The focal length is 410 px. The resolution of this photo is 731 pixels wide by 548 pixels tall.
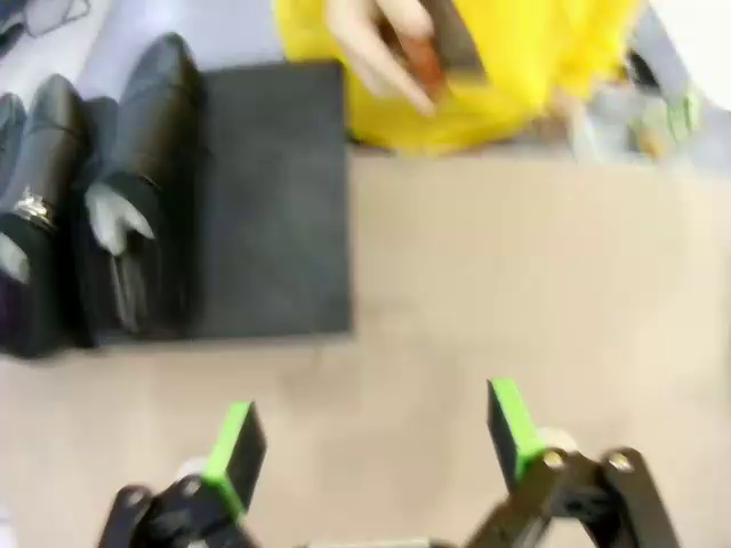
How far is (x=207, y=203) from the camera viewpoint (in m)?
0.326

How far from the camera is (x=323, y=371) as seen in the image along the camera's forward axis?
0.388 meters

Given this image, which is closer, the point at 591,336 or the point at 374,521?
the point at 374,521

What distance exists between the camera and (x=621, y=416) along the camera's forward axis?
38.9cm

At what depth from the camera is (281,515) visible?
1.173ft

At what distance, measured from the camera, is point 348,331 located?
335 mm

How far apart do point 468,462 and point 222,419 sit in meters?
0.246

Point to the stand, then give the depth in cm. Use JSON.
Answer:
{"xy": [275, 206], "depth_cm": 32.9}

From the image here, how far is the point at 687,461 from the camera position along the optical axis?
380 millimetres

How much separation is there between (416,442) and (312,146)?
11.27 inches

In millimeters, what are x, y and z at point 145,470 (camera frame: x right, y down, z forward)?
(-231, 199, 357)

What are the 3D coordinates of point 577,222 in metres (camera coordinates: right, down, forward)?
(0.240, -0.067, 0.432)

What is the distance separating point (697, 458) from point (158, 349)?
0.664 m

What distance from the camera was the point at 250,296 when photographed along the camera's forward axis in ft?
1.083

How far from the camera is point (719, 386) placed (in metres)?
0.399

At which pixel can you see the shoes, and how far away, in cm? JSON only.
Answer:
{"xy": [154, 171], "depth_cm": 24.7}

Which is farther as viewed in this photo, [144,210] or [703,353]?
[703,353]

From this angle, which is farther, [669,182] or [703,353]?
[669,182]

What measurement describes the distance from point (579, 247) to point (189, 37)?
73.80 inches
